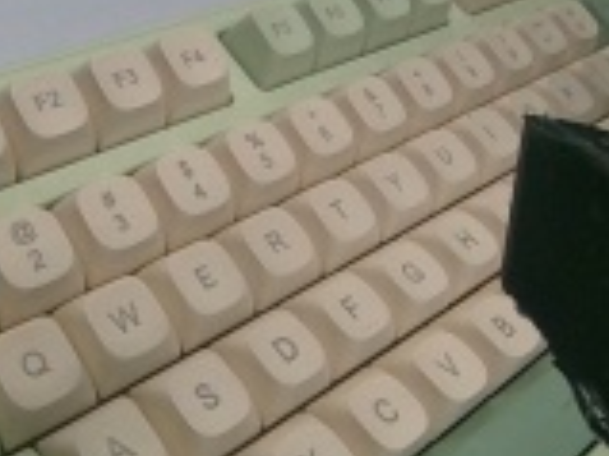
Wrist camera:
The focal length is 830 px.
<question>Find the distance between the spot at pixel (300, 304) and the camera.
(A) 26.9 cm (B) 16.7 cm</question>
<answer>(B)</answer>
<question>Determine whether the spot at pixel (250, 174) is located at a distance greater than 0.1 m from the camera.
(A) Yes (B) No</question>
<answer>(A)</answer>
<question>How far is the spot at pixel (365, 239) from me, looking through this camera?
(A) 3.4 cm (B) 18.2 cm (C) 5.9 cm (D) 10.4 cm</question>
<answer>(B)</answer>
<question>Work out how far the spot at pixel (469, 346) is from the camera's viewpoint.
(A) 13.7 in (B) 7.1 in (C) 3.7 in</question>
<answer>(B)</answer>
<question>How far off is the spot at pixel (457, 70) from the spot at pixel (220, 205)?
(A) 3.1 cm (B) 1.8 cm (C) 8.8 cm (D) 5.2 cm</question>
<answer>(C)</answer>
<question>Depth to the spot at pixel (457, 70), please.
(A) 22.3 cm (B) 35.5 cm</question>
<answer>(A)</answer>
